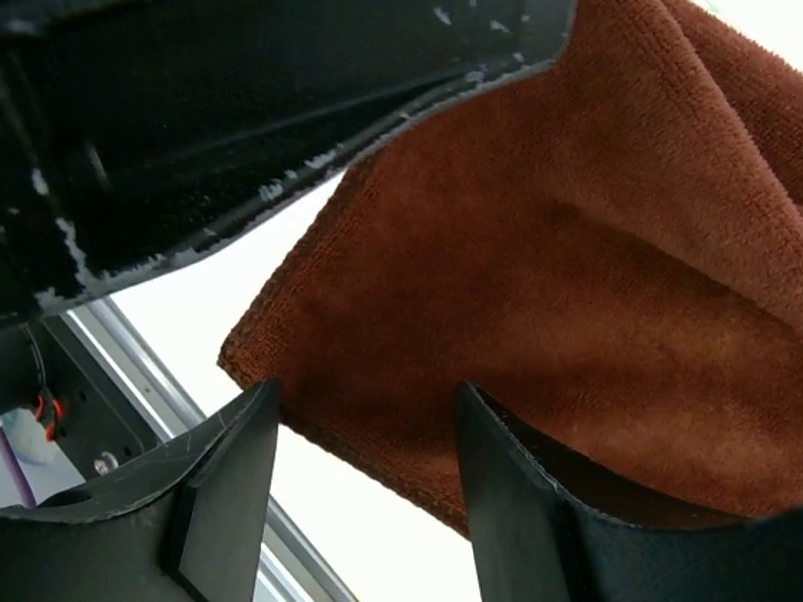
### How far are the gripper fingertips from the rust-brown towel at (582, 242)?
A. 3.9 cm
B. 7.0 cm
B

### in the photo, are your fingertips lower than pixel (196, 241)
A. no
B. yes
B

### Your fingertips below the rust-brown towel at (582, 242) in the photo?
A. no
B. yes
B

